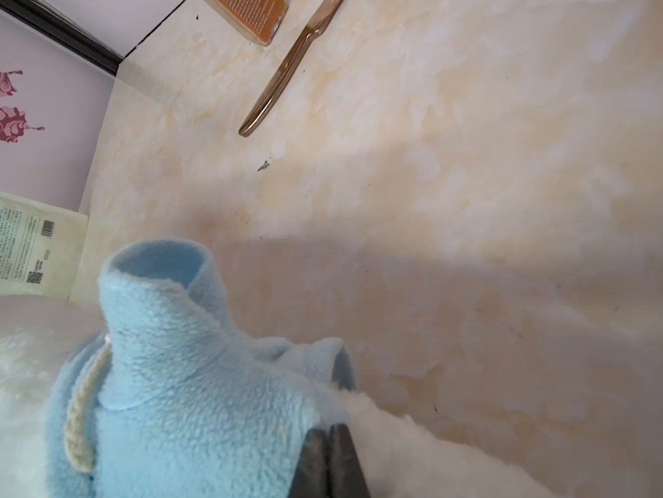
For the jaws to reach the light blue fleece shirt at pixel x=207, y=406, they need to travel 3.1 cm left, 1.4 cm up and 0.1 cm forward.
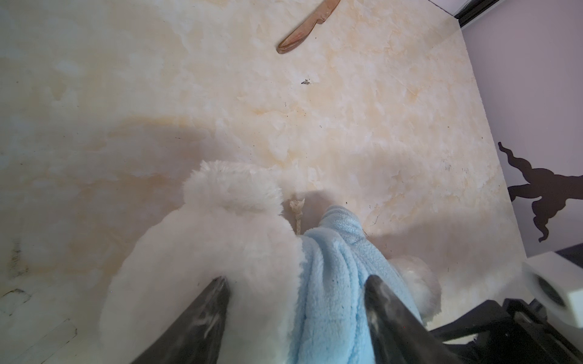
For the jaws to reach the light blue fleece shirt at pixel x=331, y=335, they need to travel 1.9 cm right, 2.9 cm down and 0.3 cm back.
